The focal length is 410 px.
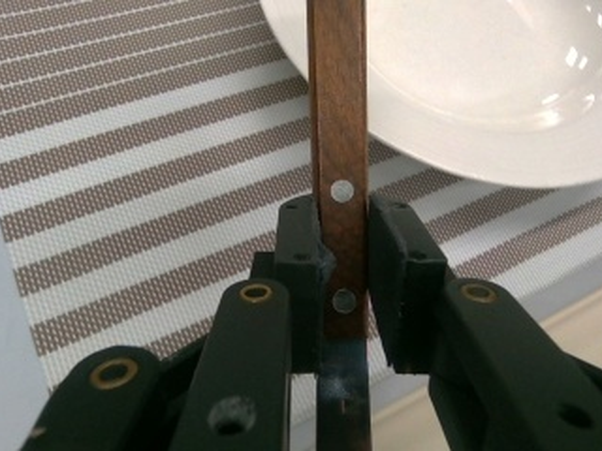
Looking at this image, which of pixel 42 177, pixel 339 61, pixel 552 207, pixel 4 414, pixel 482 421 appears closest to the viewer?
pixel 482 421

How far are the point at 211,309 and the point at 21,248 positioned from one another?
7.6 centimetres

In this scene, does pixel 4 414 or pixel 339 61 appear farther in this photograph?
pixel 4 414

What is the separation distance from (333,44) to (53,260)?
0.132 m

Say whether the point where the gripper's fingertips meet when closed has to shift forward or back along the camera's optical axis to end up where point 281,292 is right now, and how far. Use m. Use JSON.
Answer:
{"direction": "back", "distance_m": 0.040}

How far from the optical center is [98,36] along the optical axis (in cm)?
19.2

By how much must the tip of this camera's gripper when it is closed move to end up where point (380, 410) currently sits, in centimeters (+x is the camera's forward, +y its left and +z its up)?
(3.4, -1.9, -6.4)

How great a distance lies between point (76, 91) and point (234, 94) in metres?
0.070

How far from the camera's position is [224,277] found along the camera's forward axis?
16.2cm

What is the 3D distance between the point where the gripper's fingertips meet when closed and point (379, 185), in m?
0.081

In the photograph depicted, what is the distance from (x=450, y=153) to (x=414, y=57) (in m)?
0.078

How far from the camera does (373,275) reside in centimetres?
9.2

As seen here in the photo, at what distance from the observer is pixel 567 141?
0.173m

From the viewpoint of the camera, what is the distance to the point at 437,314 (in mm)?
75

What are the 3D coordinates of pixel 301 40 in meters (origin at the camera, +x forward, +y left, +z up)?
(0.164, 0.000, 0.075)

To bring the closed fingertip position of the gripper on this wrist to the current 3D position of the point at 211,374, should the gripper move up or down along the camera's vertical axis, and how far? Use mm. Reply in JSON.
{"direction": "down", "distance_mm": 18}

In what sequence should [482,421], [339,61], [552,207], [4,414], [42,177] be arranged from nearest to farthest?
[482,421]
[339,61]
[4,414]
[42,177]
[552,207]

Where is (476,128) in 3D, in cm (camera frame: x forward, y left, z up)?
(17.9, -7.7, 4.3)

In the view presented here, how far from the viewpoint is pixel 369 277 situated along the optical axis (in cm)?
9.5

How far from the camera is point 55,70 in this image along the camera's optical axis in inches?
7.19

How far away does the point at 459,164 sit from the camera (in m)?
0.155

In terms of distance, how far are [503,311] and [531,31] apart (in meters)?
0.224

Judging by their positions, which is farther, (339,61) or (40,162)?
(40,162)

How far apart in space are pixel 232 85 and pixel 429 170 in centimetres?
10.1

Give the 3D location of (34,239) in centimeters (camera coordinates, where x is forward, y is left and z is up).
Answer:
(15.7, 10.3, -0.5)

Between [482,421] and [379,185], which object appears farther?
[379,185]

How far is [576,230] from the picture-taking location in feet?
0.633
